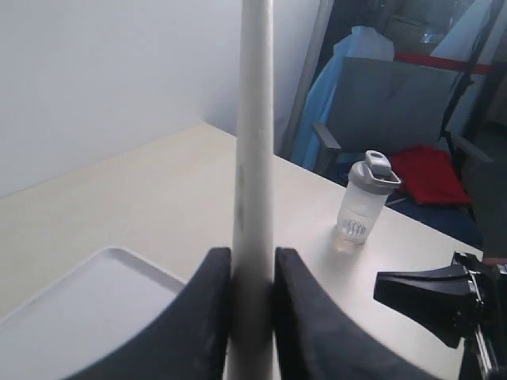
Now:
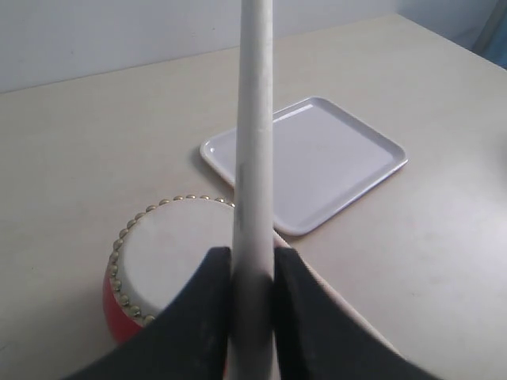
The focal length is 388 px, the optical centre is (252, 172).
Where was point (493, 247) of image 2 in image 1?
out of view
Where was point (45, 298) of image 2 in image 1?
out of view
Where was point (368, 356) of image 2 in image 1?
on the gripper
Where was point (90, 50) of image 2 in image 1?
out of view
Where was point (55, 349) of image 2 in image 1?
out of view
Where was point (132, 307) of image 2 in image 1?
out of view
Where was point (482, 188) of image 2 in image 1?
hidden
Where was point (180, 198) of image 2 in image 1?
out of view
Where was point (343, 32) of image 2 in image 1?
[148, 155]
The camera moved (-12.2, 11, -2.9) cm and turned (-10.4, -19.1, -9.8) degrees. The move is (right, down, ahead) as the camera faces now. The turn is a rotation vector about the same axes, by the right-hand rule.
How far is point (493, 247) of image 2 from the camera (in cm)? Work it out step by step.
Match in image 1: out of view, so can't triangulate
Depth ≈ 47.0 cm
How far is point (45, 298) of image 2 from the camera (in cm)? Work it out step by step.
Match in image 1: out of view, so can't triangulate
Depth ≈ 36.0 cm
